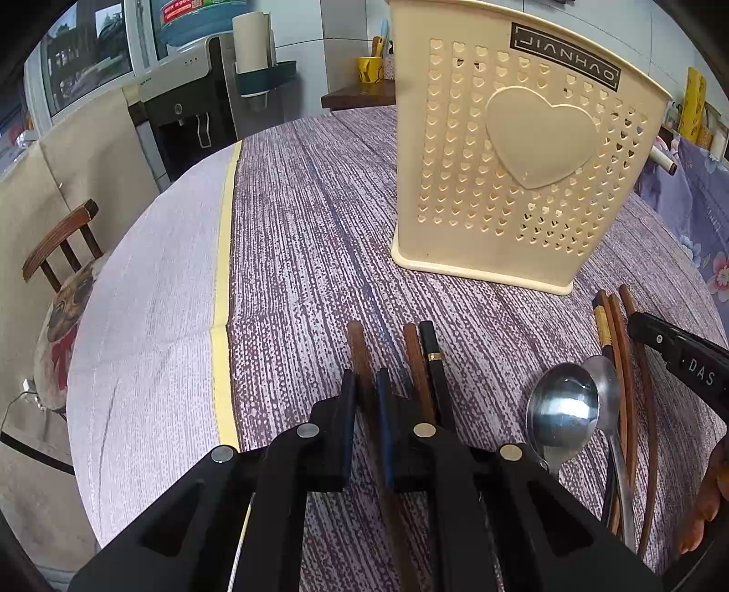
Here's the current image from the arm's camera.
- So which is further, point (x=300, y=278) or point (x=478, y=163)?
- Point (x=300, y=278) is further away.
- How much distance lies between point (x=158, y=267) and point (x=267, y=169), point to point?
- Roughly 15.9 centimeters.
- Is point (x=267, y=169) nearer than 40 centimeters to the camera or not? Write 1 for yes and 0 for no.
- 1
- If you measured straight from point (x=372, y=477) to point (x=478, y=163) with a ruler, what would you get?
- It's about 14.6 centimeters.
- How much farther from the camera is point (x=158, y=267) than point (x=420, y=219)?
- By about 4.0 centimeters.
- Which of these two is further from the camera: point (x=372, y=477), point (x=462, y=457)?
- Point (x=372, y=477) is deeper.
